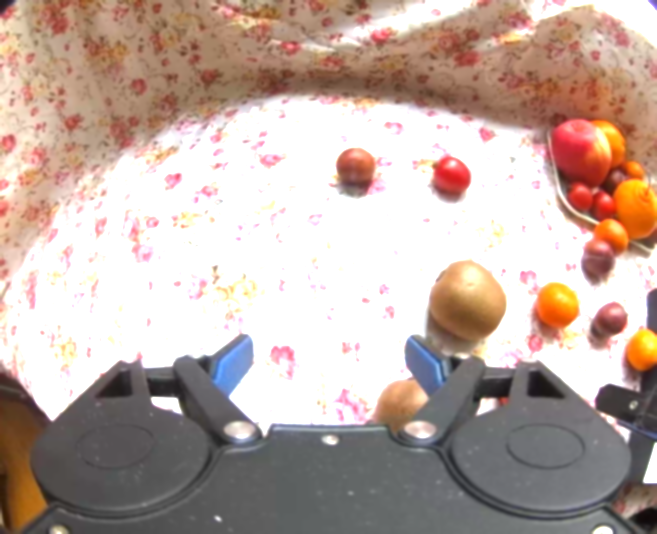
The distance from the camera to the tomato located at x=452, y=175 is 24.1 cm.
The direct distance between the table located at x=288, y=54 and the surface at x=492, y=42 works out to 23.3 cm.
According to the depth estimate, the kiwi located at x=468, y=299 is 17.9 cm from the camera.
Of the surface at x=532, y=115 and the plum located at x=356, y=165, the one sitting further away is the surface at x=532, y=115.
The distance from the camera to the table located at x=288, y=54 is 28.9 cm.
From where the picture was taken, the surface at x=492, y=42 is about 23.1 cm away.
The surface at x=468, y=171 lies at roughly 24.3 cm from the camera.
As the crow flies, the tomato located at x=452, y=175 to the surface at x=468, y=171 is 1.8 cm.
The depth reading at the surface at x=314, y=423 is 18.9 cm.
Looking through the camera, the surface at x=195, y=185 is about 27.9 cm away.
